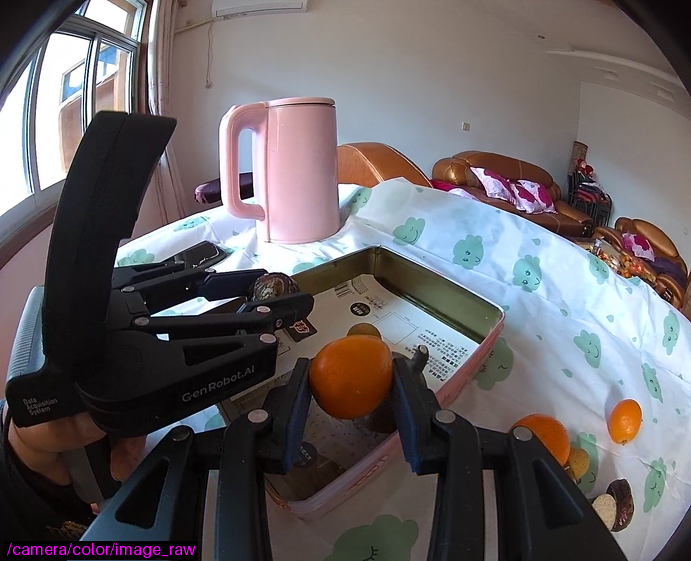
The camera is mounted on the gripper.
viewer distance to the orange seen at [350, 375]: 10 centimetres.
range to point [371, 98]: 190 centimetres.
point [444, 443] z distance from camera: 7 centimetres.
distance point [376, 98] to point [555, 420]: 259 centimetres.
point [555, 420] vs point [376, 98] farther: Point [376, 98].
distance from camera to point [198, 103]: 148 centimetres.
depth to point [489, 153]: 227 centimetres.
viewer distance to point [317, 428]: 15 centimetres.
